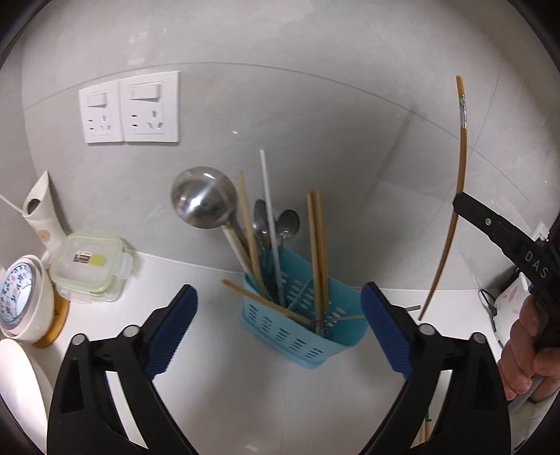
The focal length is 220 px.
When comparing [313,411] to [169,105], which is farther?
[313,411]

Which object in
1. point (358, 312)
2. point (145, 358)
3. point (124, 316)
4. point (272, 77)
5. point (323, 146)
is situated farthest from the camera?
point (124, 316)

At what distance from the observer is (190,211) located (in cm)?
17.2

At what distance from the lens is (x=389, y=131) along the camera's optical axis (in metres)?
0.203

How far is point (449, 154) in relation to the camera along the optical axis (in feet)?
0.677

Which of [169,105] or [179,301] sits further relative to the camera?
[169,105]

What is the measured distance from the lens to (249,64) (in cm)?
16.4

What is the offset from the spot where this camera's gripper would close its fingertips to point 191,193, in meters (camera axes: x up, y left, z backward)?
(0.067, 0.075, -0.045)

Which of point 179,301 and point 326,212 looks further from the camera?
point 326,212

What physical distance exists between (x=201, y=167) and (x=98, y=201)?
0.871 feet

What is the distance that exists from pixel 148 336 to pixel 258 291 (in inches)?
7.69

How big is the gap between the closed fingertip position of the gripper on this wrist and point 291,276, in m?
0.169

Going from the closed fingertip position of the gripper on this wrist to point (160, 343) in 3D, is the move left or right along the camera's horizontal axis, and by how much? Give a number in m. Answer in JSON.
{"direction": "left", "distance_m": 0.047}

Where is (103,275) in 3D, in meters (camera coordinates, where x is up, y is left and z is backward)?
(-0.075, 0.286, -0.263)

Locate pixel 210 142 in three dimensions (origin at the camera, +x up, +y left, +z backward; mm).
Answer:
(101, 77, -225)

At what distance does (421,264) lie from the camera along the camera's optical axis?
1.196ft

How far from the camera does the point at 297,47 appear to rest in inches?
5.92

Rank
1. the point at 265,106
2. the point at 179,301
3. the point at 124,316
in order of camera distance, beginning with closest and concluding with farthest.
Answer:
the point at 179,301 < the point at 265,106 < the point at 124,316

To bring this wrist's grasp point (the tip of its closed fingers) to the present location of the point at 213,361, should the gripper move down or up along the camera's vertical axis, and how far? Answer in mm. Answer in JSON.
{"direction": "down", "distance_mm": 162}

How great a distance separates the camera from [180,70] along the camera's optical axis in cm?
16.3

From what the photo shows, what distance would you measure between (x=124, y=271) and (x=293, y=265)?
0.278 metres

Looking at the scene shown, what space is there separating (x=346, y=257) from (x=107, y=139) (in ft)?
1.361

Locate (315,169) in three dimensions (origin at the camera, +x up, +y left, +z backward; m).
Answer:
(0.071, -0.044, -0.246)

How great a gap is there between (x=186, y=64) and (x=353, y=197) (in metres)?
0.258

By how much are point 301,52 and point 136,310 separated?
0.430 metres

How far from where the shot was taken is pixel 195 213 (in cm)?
17.3

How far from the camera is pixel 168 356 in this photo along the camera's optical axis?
7.3 centimetres
